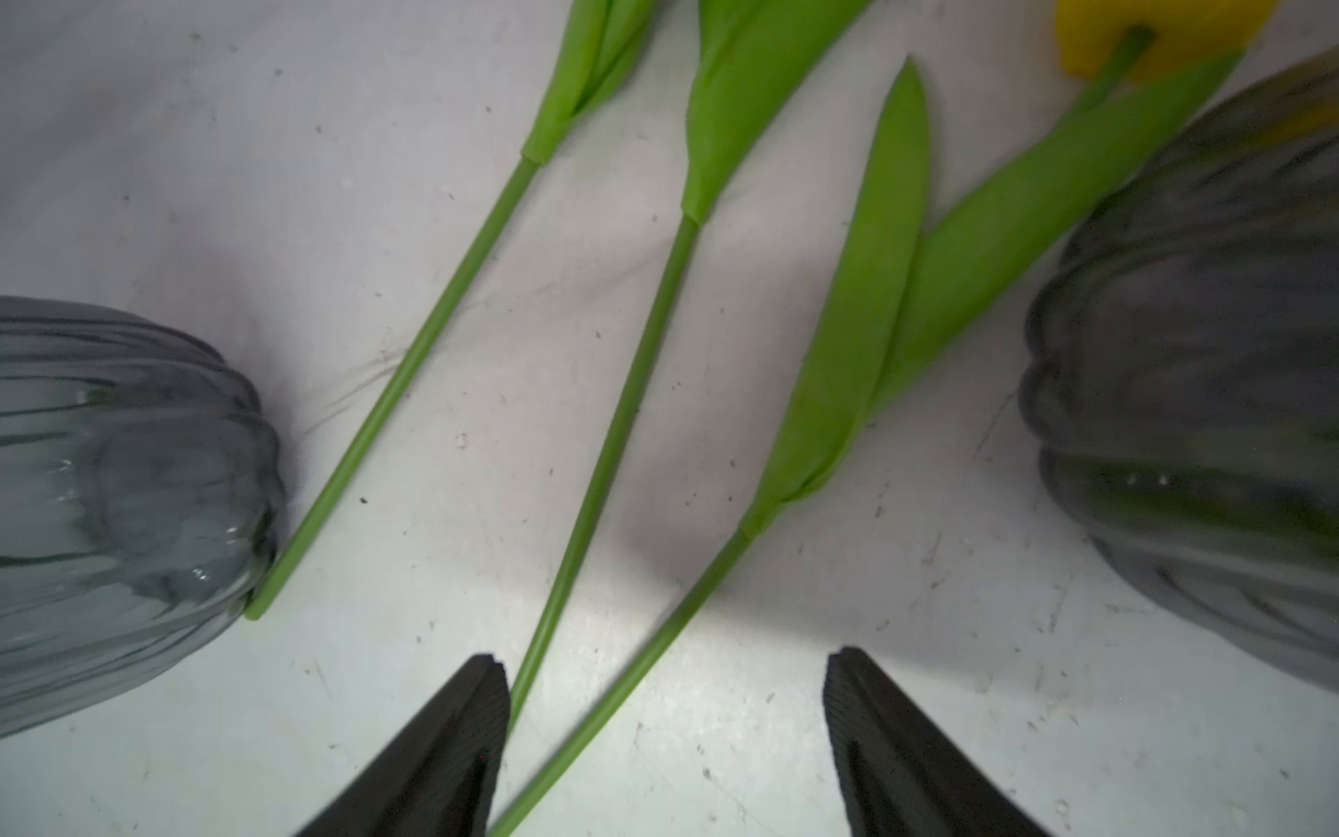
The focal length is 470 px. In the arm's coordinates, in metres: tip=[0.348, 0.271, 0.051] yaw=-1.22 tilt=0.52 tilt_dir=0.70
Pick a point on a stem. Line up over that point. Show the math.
Stem: at (523, 176)
Where the gripper would land: (687, 612)
Gap right in the image ≈ -0.046 m
Gap up in the image ≈ 0.112 m
Image right, in the arm's axes = (cos(yaw), sin(yaw)) = (cos(-1.22), sin(-1.22)) = (0.344, -0.939)
Image up, in the arm's axes = (-sin(yaw), cos(yaw)) = (0.939, 0.344)
Move = gap right × image right + gap up × image up = -0.046 × (0.344, -0.939) + 0.112 × (0.939, 0.344) = (0.089, 0.082) m
Target = tip + move = (0.348, 0.271) + (0.089, 0.082) = (0.437, 0.353) m
Length of the move = √(0.089² + 0.082²) = 0.121 m
Already lined up (within 0.02 m)? 0.121 ≥ 0.02, so no
